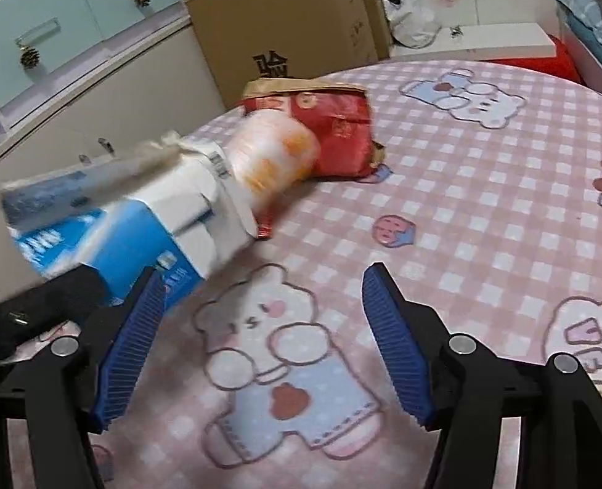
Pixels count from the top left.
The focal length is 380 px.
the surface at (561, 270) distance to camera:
18 centimeters
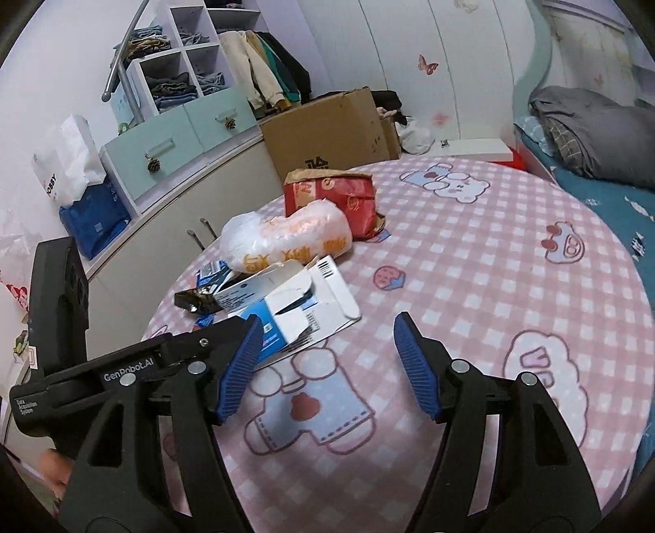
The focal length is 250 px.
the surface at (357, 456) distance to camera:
10 centimeters
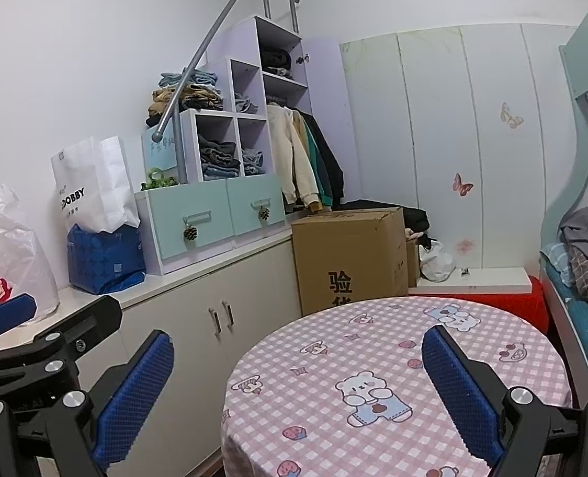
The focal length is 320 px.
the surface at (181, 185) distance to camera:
110 centimeters
